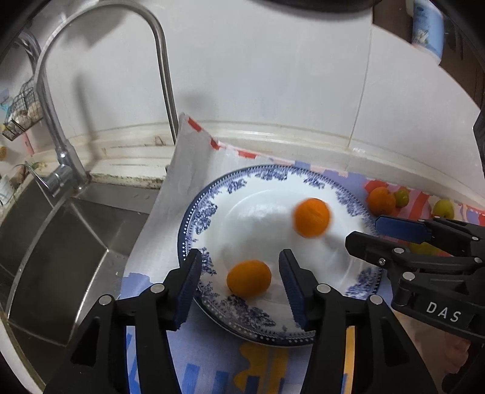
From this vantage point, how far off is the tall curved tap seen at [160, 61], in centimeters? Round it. I'd estimate 12 cm.
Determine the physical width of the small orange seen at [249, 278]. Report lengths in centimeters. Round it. Approximately 4 cm.
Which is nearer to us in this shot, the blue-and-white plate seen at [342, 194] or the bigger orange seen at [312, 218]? The bigger orange is nearer.
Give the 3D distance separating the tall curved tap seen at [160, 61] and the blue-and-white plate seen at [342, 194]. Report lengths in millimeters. About 259 mm apart.
